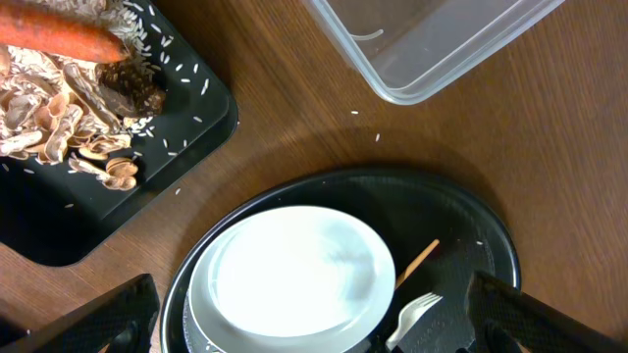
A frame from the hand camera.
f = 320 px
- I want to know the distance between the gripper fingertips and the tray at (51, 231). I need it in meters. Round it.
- 0.26 m
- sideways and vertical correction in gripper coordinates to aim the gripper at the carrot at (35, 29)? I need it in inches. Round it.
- left by 6 in, up by 3 in
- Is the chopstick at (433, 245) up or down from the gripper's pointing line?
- down
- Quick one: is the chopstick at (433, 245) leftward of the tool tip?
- no
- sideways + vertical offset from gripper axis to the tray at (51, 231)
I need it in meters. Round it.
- left by 0.21 m, down by 0.07 m
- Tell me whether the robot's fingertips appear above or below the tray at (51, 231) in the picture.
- below
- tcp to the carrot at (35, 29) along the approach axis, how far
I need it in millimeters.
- 125 mm
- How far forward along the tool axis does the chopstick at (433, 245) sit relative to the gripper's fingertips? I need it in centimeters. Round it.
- 18 cm
